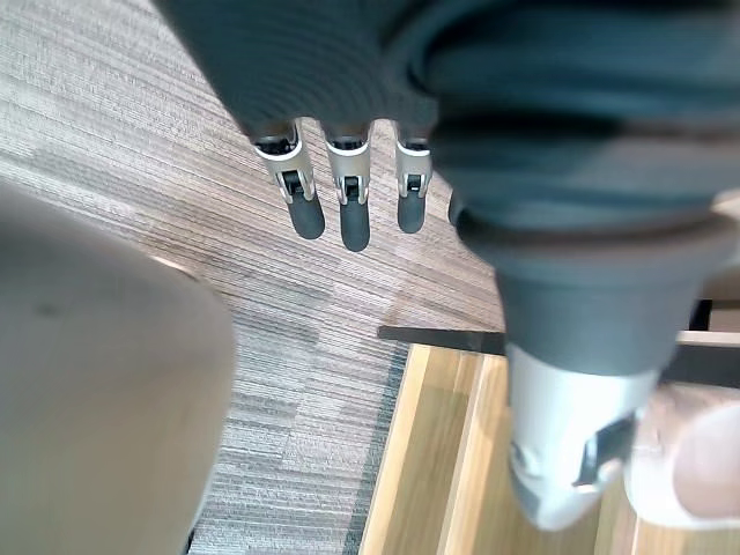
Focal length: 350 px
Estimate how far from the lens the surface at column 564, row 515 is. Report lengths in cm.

7.5 centimeters

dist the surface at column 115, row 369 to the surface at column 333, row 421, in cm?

42.6 centimeters

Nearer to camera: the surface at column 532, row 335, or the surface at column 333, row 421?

the surface at column 532, row 335

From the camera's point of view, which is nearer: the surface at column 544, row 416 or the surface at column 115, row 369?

the surface at column 544, row 416

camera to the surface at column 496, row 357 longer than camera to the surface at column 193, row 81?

nope

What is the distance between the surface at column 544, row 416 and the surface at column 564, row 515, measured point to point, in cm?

2.5 centimeters

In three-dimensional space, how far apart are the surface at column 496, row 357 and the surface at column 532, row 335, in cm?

31.0 centimeters

